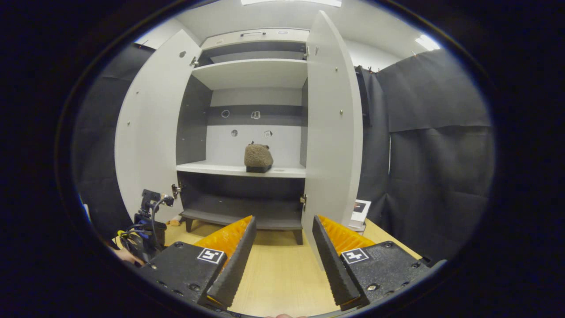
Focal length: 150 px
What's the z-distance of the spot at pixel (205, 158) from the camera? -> ~66cm
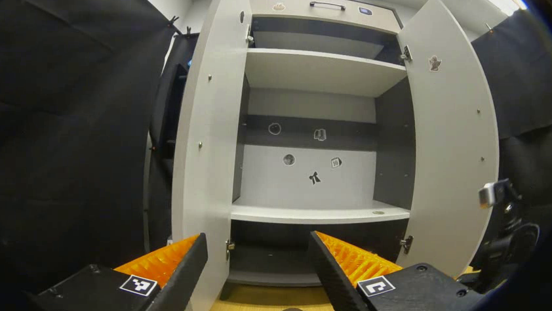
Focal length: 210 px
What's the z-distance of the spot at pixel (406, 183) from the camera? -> ~51cm
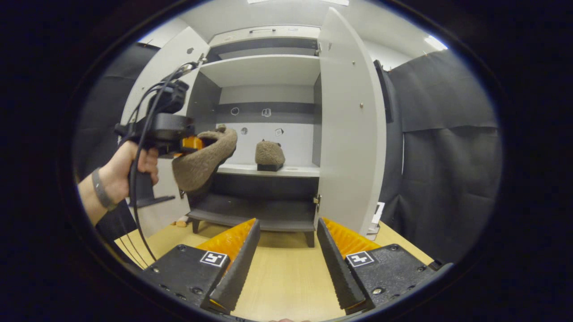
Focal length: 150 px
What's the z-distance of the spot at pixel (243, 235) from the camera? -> ~11cm
